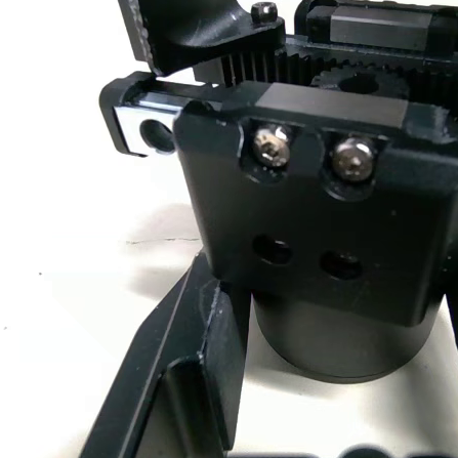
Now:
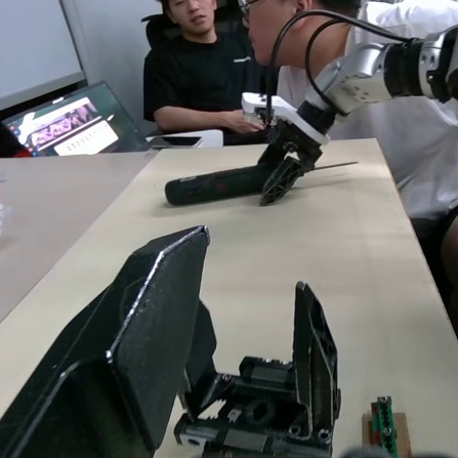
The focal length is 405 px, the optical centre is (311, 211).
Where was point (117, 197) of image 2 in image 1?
out of view
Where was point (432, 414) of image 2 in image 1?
out of view
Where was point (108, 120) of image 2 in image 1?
out of view
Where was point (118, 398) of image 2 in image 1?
on the gripper
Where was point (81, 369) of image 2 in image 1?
on the gripper
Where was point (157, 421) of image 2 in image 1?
on the gripper
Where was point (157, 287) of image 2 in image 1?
on the gripper
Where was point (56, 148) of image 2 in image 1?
out of view
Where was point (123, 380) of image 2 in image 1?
on the gripper
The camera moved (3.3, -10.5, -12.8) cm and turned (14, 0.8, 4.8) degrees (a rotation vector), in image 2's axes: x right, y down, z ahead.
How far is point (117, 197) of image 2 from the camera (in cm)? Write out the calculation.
Match in image 1: out of view, so can't triangulate
Estimated depth ≈ 57.6 cm
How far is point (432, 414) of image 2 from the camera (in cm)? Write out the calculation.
Match in image 1: out of view, so can't triangulate
Estimated depth ≈ 25.4 cm
